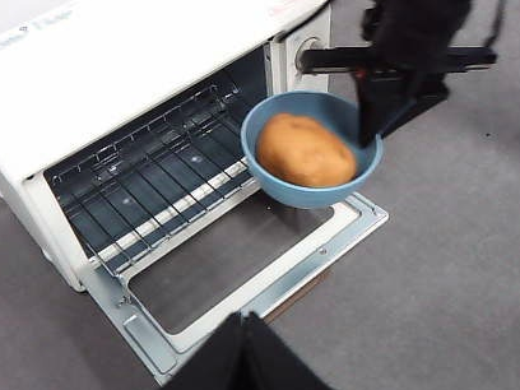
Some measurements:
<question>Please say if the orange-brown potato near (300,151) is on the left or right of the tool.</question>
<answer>right</answer>
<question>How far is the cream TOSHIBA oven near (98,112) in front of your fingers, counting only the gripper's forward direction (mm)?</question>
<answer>approximately 398 mm</answer>
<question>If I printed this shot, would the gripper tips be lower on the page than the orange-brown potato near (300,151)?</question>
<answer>yes</answer>
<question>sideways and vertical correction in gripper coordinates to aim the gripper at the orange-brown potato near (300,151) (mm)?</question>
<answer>51 mm right and 58 mm down</answer>
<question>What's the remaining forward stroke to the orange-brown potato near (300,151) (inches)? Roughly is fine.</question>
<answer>approximately 16 in</answer>
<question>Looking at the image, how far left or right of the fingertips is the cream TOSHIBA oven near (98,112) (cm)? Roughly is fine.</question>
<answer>13 cm left</answer>
